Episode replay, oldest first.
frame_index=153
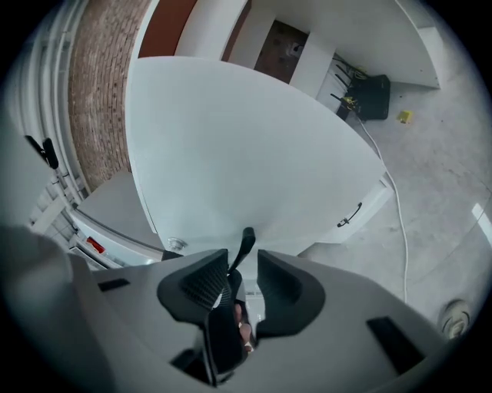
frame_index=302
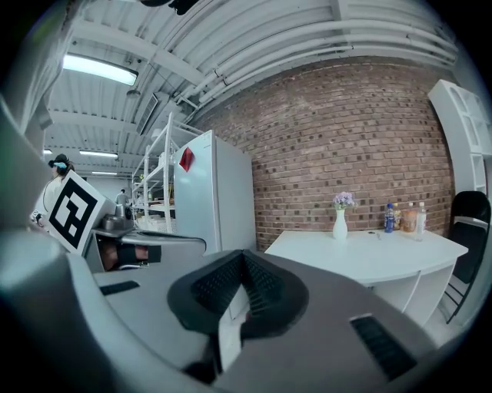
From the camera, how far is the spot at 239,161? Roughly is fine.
38 inches, roughly.
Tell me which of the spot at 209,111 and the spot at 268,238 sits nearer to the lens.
The spot at 268,238 is closest.
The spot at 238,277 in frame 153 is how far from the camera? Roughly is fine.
5 inches.
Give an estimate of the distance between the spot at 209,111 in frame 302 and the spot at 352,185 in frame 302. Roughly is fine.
roughly 86 inches
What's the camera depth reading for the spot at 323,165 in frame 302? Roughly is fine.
33 inches.
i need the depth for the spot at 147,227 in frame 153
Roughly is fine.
Estimated at 19 inches.
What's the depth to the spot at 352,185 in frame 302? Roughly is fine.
Roughly 28 inches.
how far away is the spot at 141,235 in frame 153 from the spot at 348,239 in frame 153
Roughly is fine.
I'd say 38 inches.
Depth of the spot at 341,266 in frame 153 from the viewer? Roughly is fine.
That's 15 inches.
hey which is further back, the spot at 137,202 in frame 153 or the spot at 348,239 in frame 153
The spot at 137,202 in frame 153, by depth.
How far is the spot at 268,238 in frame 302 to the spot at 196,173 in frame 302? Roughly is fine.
35 inches or so.
